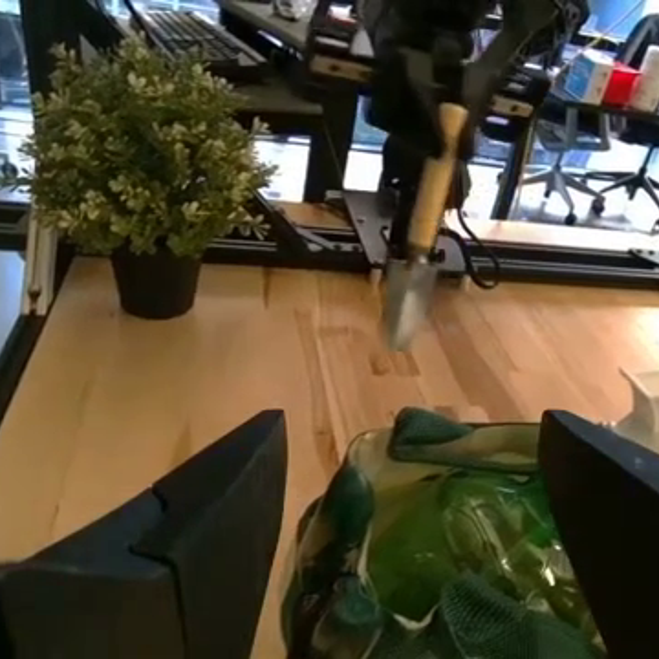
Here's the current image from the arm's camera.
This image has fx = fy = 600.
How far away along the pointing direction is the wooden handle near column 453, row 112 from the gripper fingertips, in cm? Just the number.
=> 29.7
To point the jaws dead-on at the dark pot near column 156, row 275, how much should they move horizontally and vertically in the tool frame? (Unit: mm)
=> left by 188 and down by 74
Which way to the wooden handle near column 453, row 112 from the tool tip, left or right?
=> right
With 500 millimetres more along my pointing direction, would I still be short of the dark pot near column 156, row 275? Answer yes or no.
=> No.
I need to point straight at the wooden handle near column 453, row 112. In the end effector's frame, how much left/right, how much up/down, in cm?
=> right by 4.1 and up by 5.3
